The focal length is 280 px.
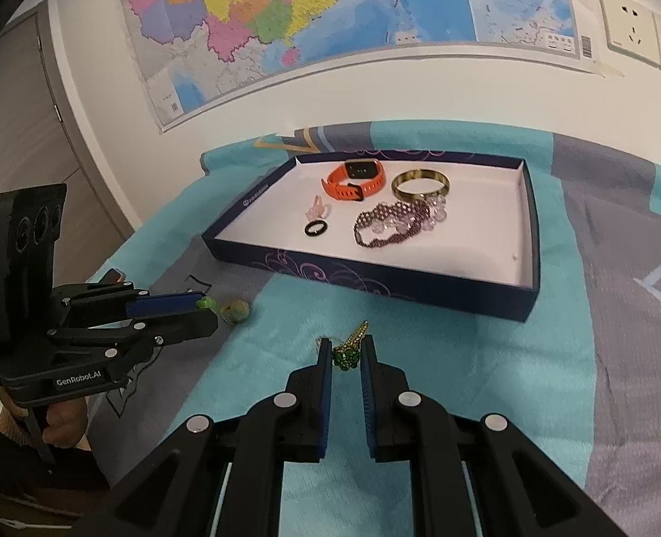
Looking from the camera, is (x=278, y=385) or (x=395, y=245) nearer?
(x=278, y=385)

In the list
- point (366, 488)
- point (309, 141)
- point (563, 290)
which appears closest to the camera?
point (366, 488)

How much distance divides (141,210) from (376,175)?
4.252ft

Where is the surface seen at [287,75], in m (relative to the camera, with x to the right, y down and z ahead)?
(-0.074, -0.316, 0.378)

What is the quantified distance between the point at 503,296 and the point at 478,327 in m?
0.027

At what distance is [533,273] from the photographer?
142 mm

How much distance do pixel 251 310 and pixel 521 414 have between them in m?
0.203

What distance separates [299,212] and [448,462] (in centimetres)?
28.6

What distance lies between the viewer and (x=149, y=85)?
0.523m

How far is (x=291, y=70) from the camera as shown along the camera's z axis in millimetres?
370

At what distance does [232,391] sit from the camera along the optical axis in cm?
16.9

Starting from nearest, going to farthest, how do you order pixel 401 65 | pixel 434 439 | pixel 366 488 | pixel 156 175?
pixel 434 439, pixel 366 488, pixel 401 65, pixel 156 175

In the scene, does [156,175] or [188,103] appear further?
[156,175]

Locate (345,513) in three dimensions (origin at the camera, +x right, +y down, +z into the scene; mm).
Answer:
(5, 119, 98)

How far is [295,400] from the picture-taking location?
78 millimetres

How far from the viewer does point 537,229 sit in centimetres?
15.4

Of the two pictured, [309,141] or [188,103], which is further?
[188,103]

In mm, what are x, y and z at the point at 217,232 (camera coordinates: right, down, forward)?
(-124, -40, 288)

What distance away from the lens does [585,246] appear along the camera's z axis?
163 mm

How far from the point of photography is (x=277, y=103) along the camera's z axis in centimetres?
42.8

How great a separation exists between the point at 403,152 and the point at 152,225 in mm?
444

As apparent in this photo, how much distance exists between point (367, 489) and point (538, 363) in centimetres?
11.6

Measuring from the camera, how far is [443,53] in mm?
256
